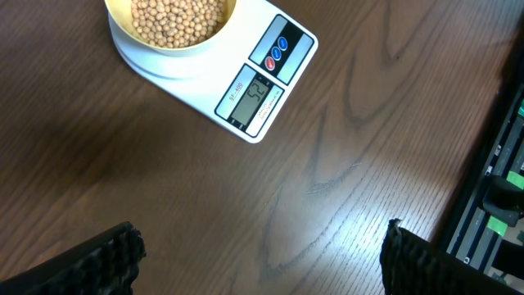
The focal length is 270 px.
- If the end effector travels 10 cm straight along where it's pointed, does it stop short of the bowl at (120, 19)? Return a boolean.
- True
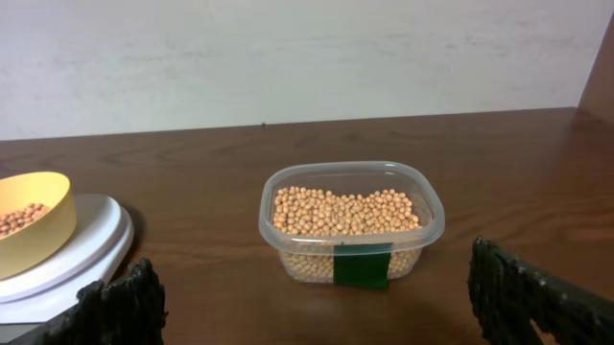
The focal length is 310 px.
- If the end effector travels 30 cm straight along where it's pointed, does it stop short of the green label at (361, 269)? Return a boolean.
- False
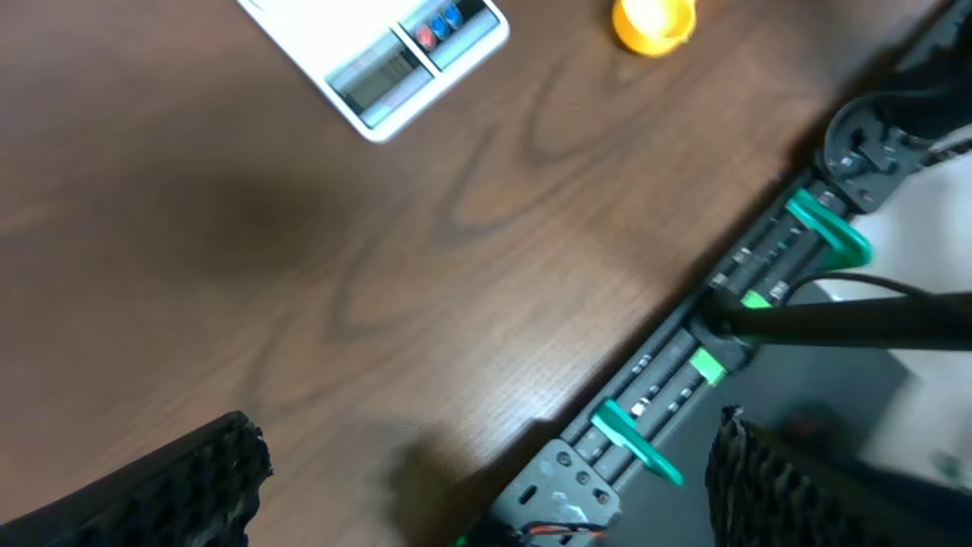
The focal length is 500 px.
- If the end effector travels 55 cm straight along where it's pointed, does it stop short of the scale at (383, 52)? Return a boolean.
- False
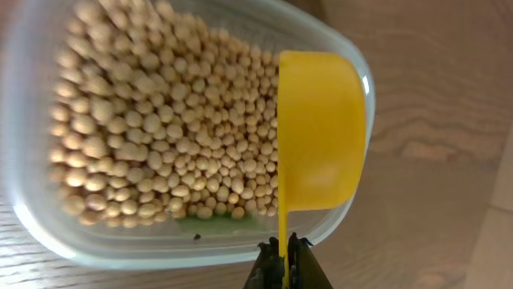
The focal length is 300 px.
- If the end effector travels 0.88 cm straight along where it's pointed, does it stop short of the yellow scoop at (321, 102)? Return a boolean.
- True
